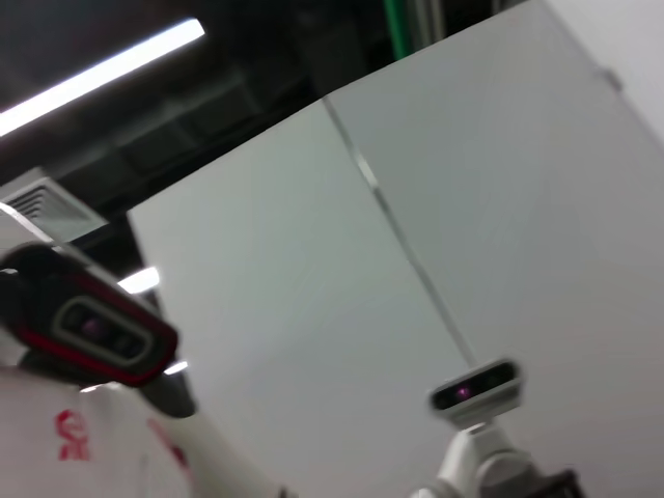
> In this picture, how far from the camera is the surface at column 172, row 161 (cm)?
around 280.5 cm
> In this picture, how far from the camera is the surface at column 253, row 126 (cm)?
around 273.2 cm
> In this picture, how far from the camera is the surface at column 78, row 336 (cm)?
around 33.3 cm
> In this picture, how far from the camera is the surface at column 518, row 158 (cm)?
around 86.9 cm
> In this picture, how far from the camera is the surface at column 31, row 80 (cm)?
around 241.1 cm
> In this picture, how far from the camera is the surface at column 289, row 132 (cm)?
around 97.1 cm
> Please determine how far apart the surface at column 253, row 126 and the surface at column 289, row 132 are. In cm, please.
around 182.1 cm
